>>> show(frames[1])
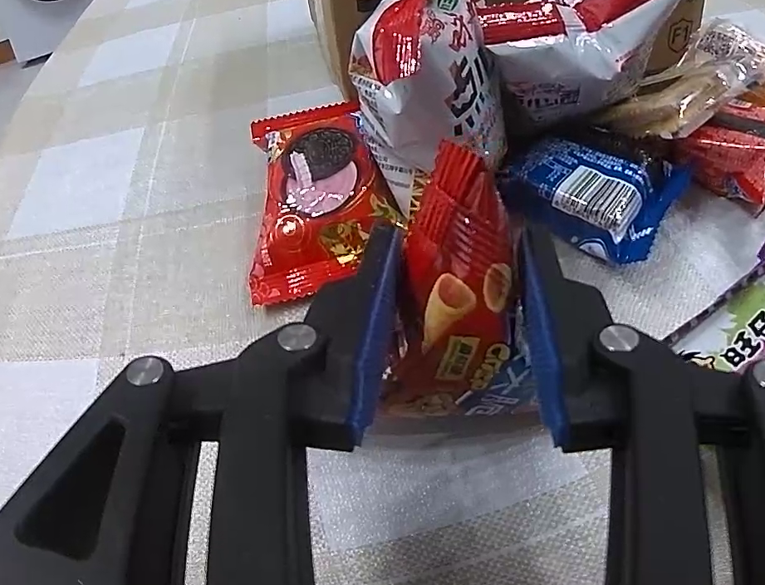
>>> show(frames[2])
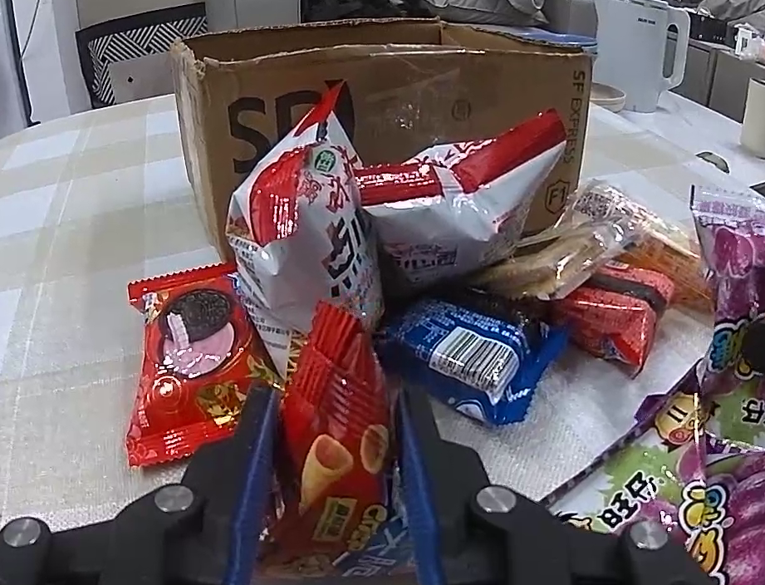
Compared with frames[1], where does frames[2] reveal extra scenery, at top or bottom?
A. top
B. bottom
A
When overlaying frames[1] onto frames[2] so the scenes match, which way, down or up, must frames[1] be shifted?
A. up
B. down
B
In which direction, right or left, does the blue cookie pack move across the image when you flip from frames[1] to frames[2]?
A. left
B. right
A
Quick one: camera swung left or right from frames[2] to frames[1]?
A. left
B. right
A
